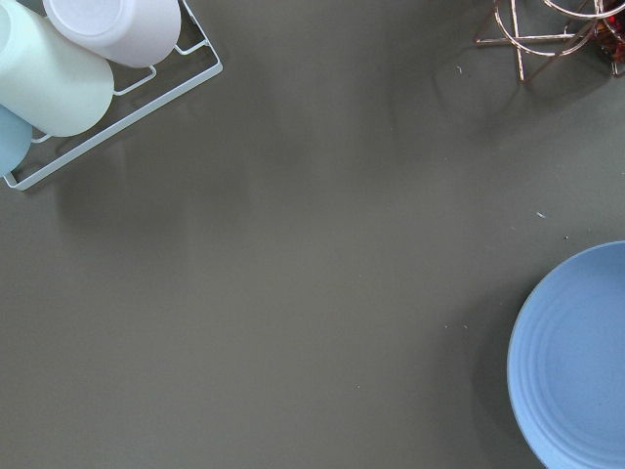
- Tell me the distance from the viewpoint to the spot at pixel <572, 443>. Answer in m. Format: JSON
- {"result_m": 0.396}
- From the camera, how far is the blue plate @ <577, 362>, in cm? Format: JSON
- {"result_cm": 40.8}
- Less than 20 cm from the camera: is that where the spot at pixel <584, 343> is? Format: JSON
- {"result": false}
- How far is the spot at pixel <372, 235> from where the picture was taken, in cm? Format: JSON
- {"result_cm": 42.3}
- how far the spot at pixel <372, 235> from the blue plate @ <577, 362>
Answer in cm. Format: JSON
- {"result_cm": 21.6}
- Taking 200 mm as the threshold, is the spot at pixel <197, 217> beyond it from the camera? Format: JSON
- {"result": true}
